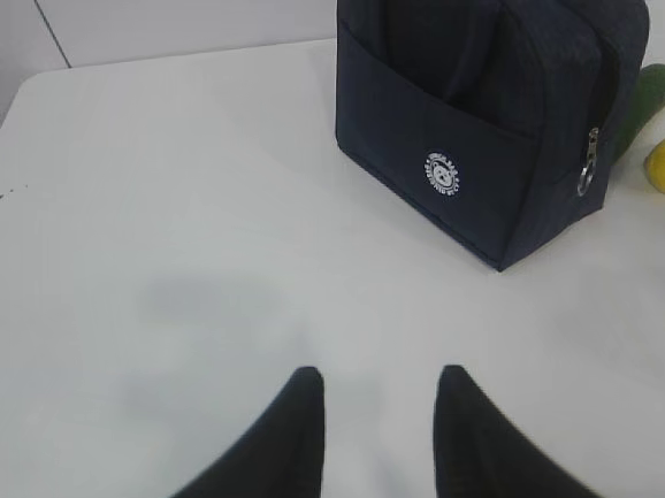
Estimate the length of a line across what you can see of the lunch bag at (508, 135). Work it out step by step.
Actual span ~ 26.1 cm
Opposite edges: (336, 135), (634, 135)
Apparent span = 634 - 336 = 298 px
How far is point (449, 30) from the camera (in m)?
0.36
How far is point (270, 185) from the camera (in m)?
0.52
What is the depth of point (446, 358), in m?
0.40
